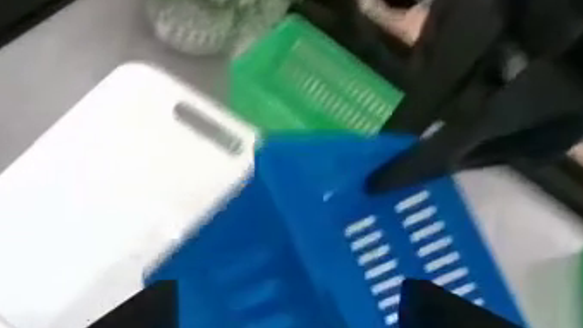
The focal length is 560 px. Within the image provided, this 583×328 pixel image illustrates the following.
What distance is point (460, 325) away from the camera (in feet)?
0.277

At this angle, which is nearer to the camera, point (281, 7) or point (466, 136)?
point (466, 136)

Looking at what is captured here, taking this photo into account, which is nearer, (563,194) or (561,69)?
(561,69)

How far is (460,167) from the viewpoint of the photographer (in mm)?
207

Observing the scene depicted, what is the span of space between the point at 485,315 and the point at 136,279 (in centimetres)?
32.0

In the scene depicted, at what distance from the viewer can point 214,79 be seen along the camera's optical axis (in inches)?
20.57

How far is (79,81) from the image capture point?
1.501 ft

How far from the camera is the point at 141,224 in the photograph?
1.311ft

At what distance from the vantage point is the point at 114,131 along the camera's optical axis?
41.3cm

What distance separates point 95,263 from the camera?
14.45 inches

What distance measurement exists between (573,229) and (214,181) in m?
0.414

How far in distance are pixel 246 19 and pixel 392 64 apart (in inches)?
8.57

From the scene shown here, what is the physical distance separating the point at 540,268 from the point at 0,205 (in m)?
0.484

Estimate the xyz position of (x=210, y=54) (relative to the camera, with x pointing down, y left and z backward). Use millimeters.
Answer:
(-97, 73, -507)

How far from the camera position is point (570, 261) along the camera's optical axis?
0.580 metres

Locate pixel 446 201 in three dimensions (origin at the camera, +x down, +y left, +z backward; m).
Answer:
(0.015, -0.058, -0.216)

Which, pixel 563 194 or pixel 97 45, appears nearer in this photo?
pixel 97 45

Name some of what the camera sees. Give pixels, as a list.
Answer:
- basket (341, 304)
